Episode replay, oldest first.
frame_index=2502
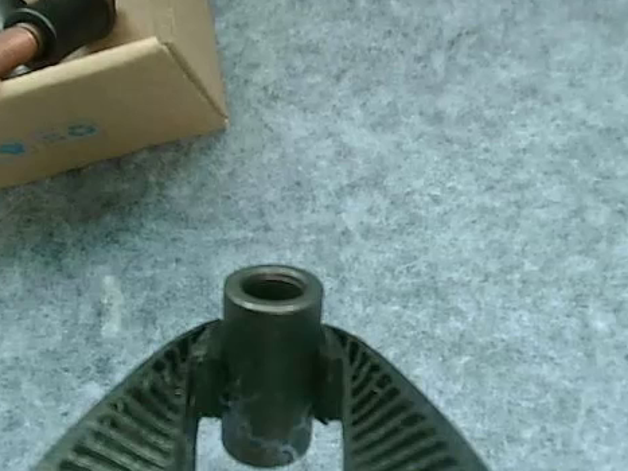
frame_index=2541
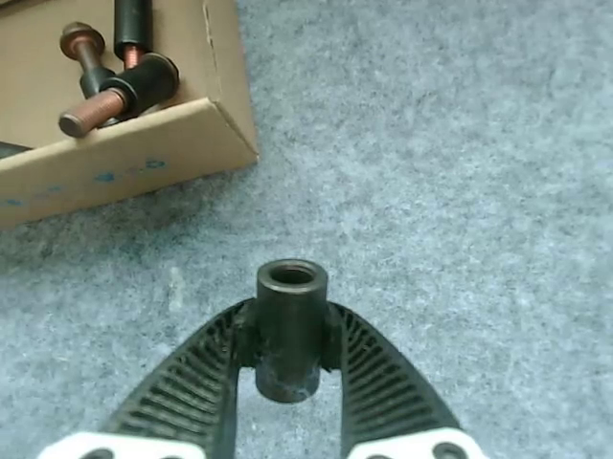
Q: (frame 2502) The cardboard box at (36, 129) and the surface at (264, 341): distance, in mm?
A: Roughly 109mm
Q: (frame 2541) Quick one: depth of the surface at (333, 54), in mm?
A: Roughly 203mm
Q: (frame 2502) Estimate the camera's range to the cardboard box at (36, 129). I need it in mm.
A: Roughly 172mm
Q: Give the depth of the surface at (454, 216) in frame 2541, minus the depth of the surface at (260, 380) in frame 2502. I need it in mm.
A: 69mm
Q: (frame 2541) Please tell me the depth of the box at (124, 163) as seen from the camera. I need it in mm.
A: Roughly 173mm
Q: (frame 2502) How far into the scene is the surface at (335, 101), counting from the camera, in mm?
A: Roughly 192mm
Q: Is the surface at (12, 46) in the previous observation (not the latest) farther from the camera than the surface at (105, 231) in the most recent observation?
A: No
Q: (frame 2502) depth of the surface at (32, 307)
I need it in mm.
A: Roughly 196mm
